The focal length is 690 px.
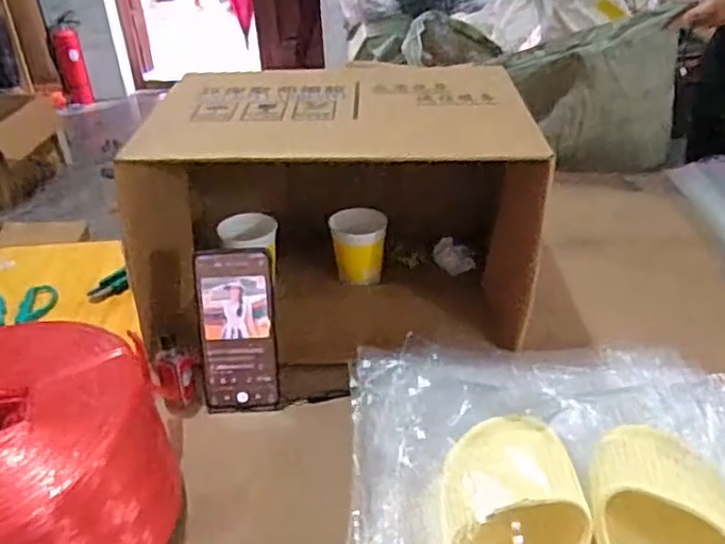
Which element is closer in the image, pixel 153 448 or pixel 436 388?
pixel 153 448

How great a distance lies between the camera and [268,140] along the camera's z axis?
2.216 ft

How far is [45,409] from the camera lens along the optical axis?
531mm

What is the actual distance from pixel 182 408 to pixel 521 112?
18.71 inches

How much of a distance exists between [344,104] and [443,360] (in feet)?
0.98

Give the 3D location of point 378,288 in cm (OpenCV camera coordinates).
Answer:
(2.1, 2.1, 88.6)

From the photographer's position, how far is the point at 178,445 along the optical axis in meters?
0.67

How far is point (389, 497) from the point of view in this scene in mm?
563

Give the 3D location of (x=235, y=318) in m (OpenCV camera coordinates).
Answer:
(-0.127, 0.046, 0.691)

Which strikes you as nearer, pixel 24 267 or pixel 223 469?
pixel 223 469

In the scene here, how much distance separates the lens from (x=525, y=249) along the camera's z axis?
0.71m

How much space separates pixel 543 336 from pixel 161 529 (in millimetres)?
440

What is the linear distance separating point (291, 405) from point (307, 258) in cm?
28.2

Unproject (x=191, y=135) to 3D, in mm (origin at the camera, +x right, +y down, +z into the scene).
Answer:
(-169, -135, 682)

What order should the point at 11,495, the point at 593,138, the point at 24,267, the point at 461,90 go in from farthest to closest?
the point at 593,138
the point at 24,267
the point at 461,90
the point at 11,495

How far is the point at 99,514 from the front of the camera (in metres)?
0.51

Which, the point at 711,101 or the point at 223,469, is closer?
the point at 223,469

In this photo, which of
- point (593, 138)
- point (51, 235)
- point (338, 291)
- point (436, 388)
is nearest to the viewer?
point (436, 388)

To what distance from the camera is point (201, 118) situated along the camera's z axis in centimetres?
71.8

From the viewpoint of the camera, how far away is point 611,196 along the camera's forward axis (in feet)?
4.02

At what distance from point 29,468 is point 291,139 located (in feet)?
1.21

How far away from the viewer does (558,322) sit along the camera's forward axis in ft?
2.62

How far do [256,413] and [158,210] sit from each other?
234 millimetres
